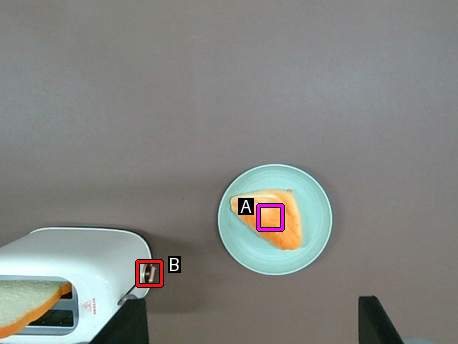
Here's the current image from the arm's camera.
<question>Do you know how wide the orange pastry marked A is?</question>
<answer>About 9.4 centimeters.</answer>
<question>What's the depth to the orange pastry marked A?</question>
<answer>About 60.6 centimeters.</answer>
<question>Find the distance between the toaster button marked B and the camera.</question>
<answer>About 62.0 centimeters.</answer>
